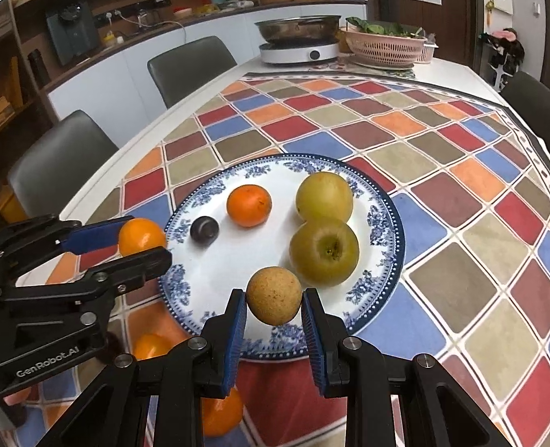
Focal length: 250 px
What is the distance between the camera and the point at 207,404? No need to be exact. Write numbers in words. eleven centimetres
So how far away from us is the point at 222,408 in this picture? No need to be exact. Write numbers in words. eleven centimetres
What is the distance between the point at 470,222 and the point at 475,146, measured point to point? No need to be exact. Write numbers in words. eighteen centimetres
Find out if the point at 475,146 is farther than 10 centimetres from the camera yes
I want to know how far the point at 364,140 is from the camera. No need to be exact. Write numbers in words. thirty centimetres
